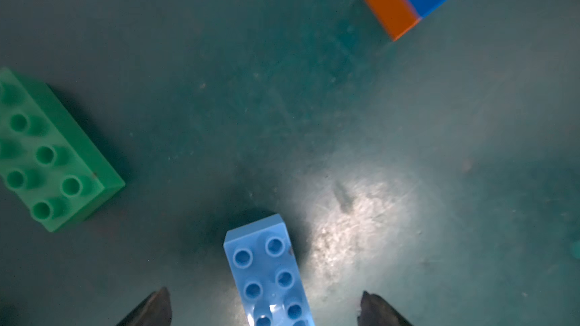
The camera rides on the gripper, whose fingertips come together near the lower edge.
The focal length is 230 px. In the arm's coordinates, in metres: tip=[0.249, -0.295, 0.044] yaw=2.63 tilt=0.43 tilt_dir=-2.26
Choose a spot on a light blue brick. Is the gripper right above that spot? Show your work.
Light blue brick: at (258, 250)
Spot straight below the gripper: (264, 291)
Offset right in the picture ≈ -0.003 m
Offset up in the picture ≈ 0.019 m
Picture right, in the arm's axes = (cos(yaw), sin(yaw)) = (cos(2.63), sin(2.63)) = (-0.872, 0.490)
Picture up, in the arm's axes = (-sin(yaw), cos(yaw)) = (-0.490, -0.872)
Move = offset right × picture right + offset up × picture up = -0.003 × (-0.872, 0.490) + 0.019 × (-0.490, -0.872) = (-0.007, -0.018) m
Goal = tip + move = (0.249, -0.295) + (-0.007, -0.018) = (0.242, -0.313) m
Length of the move = √((-0.007)² + (-0.018)²) = 0.019 m
Lined up (within 0.02 m)? 0.019 < 0.02, so yes
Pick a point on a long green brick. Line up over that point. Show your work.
Long green brick: at (17, 124)
Spot straight below the gripper: (264, 291)
Offset right in the picture ≈ -0.106 m
Offset up in the picture ≈ 0.073 m
Picture right, in the arm's axes = (cos(yaw), sin(yaw)) = (cos(2.63), sin(2.63)) = (-0.872, 0.490)
Picture up, in the arm's axes = (-sin(yaw), cos(yaw)) = (-0.490, -0.872)
Move = offset right × picture right + offset up × picture up = -0.106 × (-0.872, 0.490) + 0.073 × (-0.490, -0.872) = (0.057, -0.116) m
Goal = tip + move = (0.249, -0.295) + (0.057, -0.116) = (0.306, -0.411) m
Length of the move = √(0.057² + (-0.116)²) = 0.129 m
Already lined up (within 0.02 m)? 0.129 ≥ 0.02, so no
